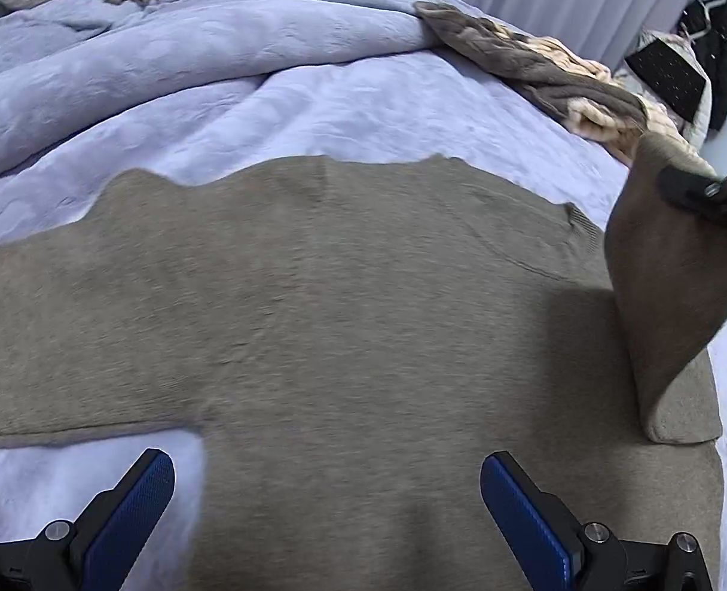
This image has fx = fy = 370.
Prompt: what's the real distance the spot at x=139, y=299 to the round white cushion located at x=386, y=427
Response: I'd need a view that shows the round white cushion, and this one doesn't.

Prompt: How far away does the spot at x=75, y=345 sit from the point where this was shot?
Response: 5.2 in

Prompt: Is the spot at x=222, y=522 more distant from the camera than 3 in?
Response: yes

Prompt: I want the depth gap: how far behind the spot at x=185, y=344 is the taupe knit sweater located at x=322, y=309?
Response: 1.0 in

